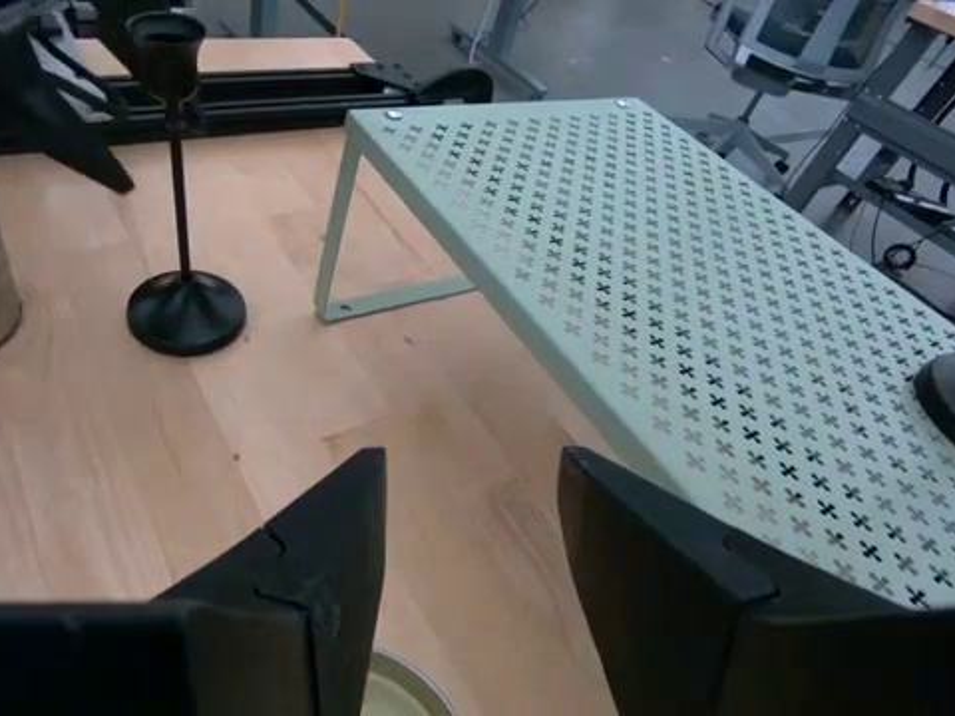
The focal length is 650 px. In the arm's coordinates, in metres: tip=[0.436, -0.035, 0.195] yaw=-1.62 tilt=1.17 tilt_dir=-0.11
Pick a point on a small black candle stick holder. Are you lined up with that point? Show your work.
Small black candle stick holder: at (186, 311)
Spot straight below the gripper: (381, 699)
Gap right in the image ≈ -0.112 m
Gap up in the image ≈ 0.219 m
Image right, in the arm's axes = (cos(yaw), sin(yaw)) = (cos(-1.62), sin(-1.62)) = (-0.049, -0.999)
Image up, in the arm's axes = (-sin(yaw), cos(yaw)) = (0.999, -0.049)
Move = gap right × image right + gap up × image up = -0.112 × (-0.049, -0.999) + 0.219 × (0.999, -0.049) = (0.224, 0.101) m
Goal = tip + move = (0.436, -0.035) + (0.224, 0.101) = (0.660, 0.066) m
Length of the move = √(0.224² + 0.101²) = 0.246 m
Lined up (within 0.02 m)? 0.246 ≥ 0.02, so no
